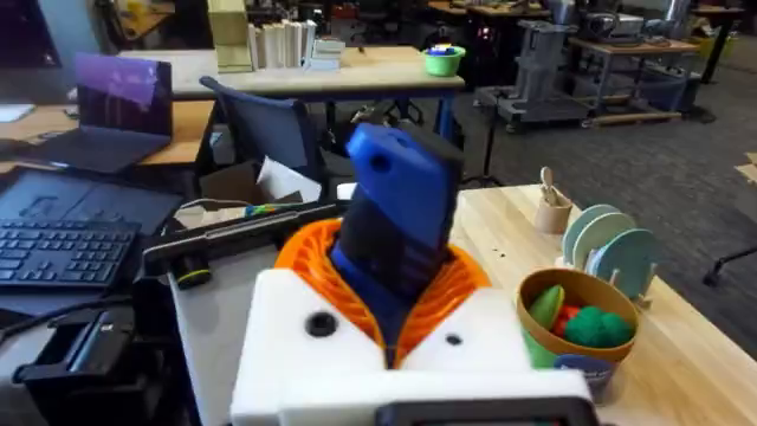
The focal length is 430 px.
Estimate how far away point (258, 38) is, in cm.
212.0
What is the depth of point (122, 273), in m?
0.654
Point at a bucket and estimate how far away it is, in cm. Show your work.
Location: (442, 65)
Endpoints: (425, 65), (459, 60)
Size in the image = sqrt((459 - 425)**2 + (65 - 60)**2) = 34 px
Physical size ~ 16.8 cm
Depth = focal length * physical size / size in the image = 430 * 16.8 / 34 = 212.5 cm
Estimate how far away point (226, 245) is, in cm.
26.8
